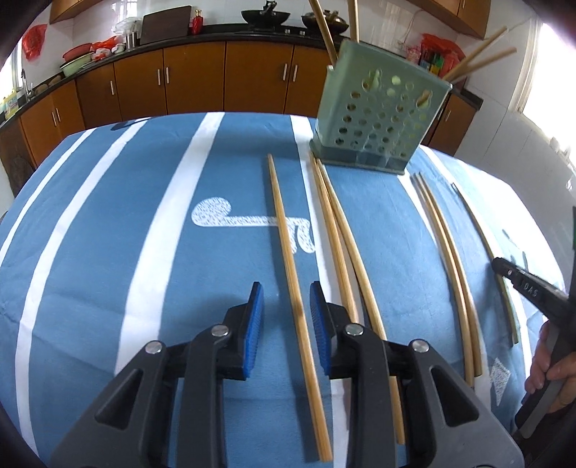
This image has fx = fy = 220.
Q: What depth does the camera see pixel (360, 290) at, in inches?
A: About 5.6 inches from the camera.
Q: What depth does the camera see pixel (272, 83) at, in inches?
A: About 40.6 inches from the camera.
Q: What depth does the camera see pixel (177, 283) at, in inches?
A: About 5.0 inches from the camera.
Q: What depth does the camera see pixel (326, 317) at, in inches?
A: About 3.5 inches from the camera.
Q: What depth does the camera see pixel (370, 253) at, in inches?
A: About 6.5 inches from the camera.
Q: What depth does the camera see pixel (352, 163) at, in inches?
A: About 9.2 inches from the camera.
